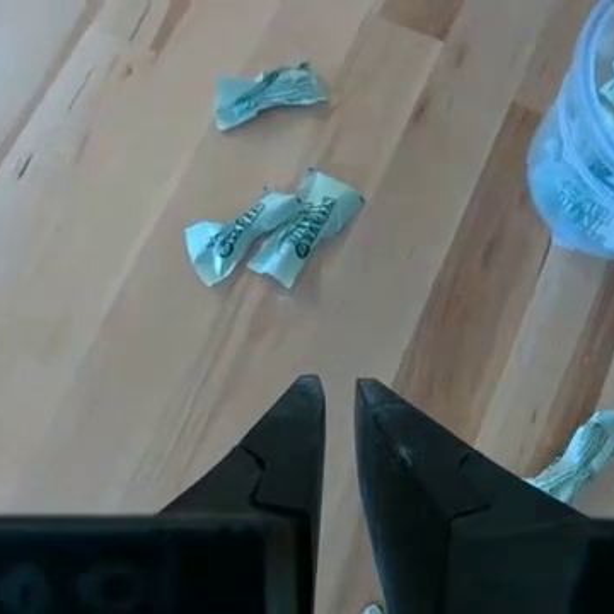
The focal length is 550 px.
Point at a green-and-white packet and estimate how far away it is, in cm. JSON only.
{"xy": [606, 435], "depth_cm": 23.5}
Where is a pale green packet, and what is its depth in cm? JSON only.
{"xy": [287, 86], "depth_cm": 28.4}
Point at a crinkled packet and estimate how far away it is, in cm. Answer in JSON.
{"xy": [333, 202], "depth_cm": 26.3}
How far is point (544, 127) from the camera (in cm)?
23.4
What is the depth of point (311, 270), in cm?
26.5
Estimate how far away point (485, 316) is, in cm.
25.8
